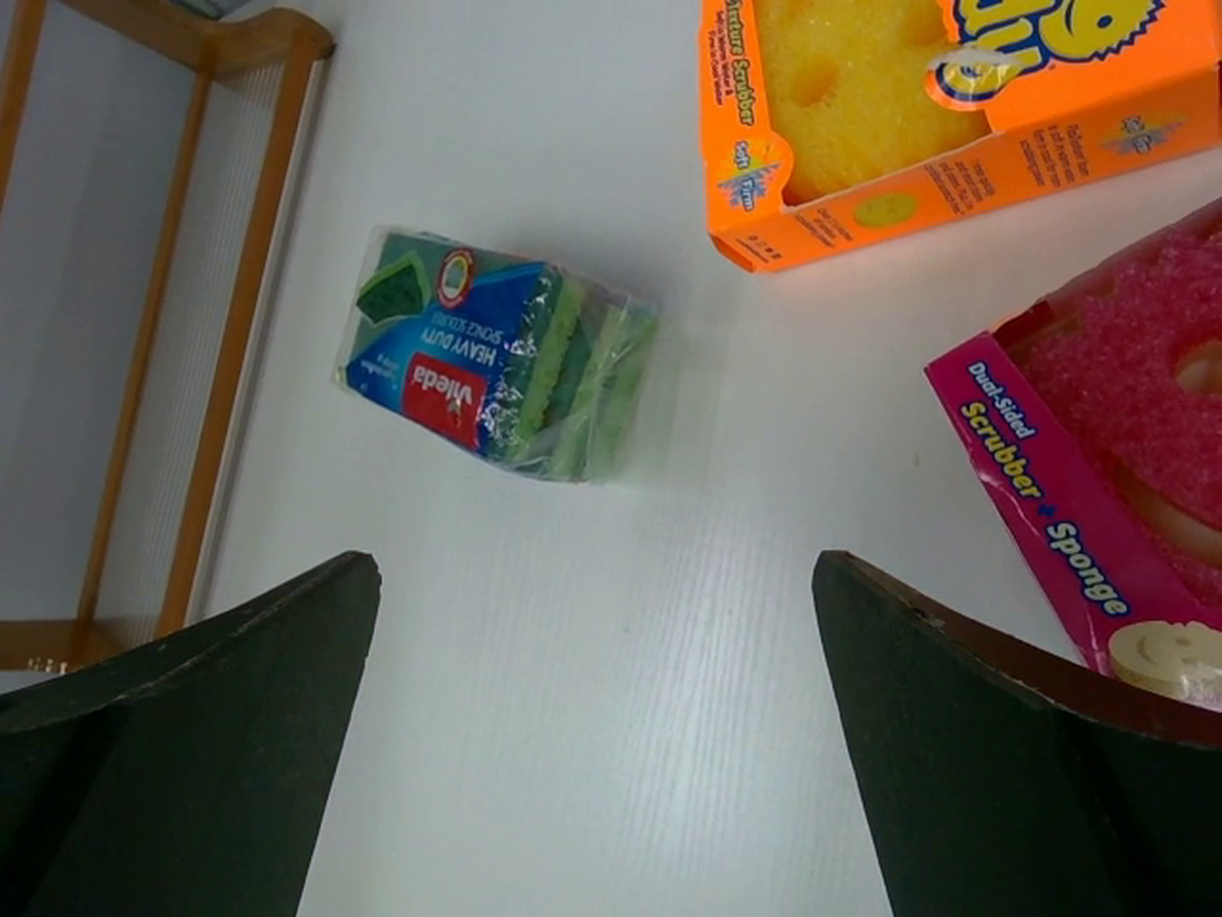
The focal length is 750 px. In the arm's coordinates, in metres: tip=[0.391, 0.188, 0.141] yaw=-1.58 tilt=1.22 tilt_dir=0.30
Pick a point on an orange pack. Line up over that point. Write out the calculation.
Orange pack: at (1093, 90)
Where the gripper would land: (835, 597)
Error right in the image ≈ 0.092 m
Error up in the image ≈ 0.116 m
Image right, in the arm's axes = (cos(yaw), sin(yaw)) = (cos(-1.58), sin(-1.58)) = (-0.009, -1.000)
Image up, in the arm's axes = (-sin(yaw), cos(yaw)) = (1.000, -0.009)
Move = error right × image right + error up × image up = 0.092 × (-0.009, -1.000) + 0.116 × (1.000, -0.009) = (0.115, -0.093) m
New position = tip + move = (0.391, 0.188) + (0.115, -0.093) = (0.506, 0.095) m
Distance to move = √(0.115² + (-0.093)²) = 0.148 m
Lined up already (within 0.02 m)? 0.148 ≥ 0.02, so no
